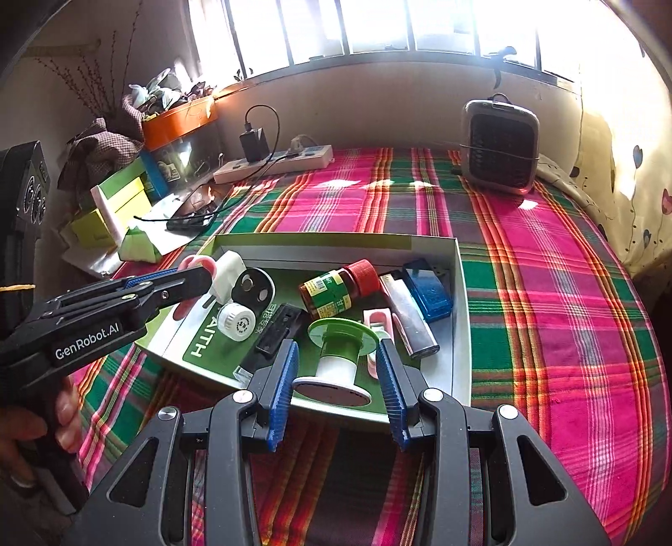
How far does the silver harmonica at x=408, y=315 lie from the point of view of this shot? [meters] 0.177m
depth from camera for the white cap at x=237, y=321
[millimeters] 183mm
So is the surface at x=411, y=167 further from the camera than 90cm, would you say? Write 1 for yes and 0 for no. 0
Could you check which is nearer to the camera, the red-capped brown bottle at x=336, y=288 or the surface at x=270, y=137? the red-capped brown bottle at x=336, y=288
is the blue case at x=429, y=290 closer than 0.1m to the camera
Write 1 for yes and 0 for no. 0
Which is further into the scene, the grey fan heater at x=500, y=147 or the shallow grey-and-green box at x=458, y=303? the grey fan heater
